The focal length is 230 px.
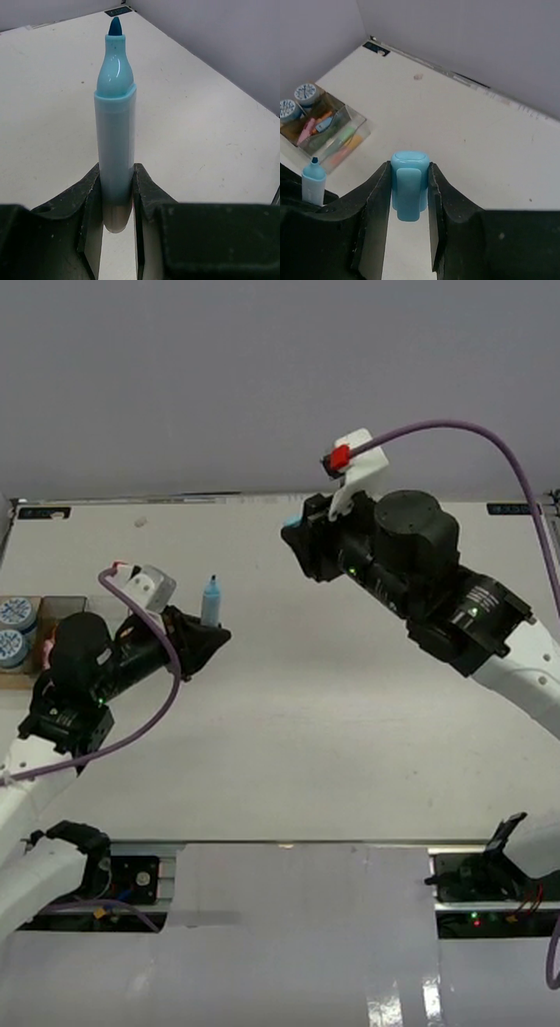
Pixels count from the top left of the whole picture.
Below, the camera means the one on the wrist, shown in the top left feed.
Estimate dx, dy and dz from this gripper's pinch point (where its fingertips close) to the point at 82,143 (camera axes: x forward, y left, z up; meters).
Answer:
(0.285, 0.097, 0.011)

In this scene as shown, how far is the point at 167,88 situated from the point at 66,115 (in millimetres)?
279

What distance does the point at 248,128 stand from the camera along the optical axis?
61.1 cm

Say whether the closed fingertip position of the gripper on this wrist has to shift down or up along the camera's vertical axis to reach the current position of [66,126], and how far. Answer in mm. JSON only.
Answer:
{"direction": "up", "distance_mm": 44}

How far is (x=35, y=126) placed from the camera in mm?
423

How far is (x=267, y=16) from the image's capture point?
624 millimetres

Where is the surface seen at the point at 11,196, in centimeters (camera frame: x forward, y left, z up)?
(34.3, 19.9, -8.7)

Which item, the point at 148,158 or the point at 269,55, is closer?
the point at 148,158

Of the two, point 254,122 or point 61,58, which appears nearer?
point 61,58

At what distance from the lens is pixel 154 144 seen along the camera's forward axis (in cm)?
48.5

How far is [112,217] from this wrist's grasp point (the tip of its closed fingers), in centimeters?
3.7

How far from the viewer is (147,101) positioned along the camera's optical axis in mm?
554

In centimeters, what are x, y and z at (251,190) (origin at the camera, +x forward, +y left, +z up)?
(49.7, -23.8, -10.8)

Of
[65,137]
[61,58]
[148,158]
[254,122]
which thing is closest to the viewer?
[65,137]

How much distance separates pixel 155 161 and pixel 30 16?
0.512 metres

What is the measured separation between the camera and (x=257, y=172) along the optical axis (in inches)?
20.95

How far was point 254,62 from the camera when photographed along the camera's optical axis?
27.60 inches

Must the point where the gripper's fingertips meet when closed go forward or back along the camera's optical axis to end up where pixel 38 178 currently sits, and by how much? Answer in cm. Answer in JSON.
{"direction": "forward", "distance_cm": 22.2}

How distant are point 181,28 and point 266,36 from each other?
26.4cm

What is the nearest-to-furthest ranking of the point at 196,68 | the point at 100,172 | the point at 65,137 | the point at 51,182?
the point at 100,172 < the point at 51,182 < the point at 65,137 < the point at 196,68

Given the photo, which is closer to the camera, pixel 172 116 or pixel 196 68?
pixel 172 116

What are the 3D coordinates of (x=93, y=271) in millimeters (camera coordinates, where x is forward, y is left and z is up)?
(96, 20, -56)

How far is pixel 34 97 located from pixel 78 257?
0.454 m

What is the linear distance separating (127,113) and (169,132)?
0.435 m

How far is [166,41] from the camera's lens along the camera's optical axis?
73.8 cm

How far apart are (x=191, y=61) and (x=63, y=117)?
0.447 meters

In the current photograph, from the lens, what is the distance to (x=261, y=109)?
2.232 feet
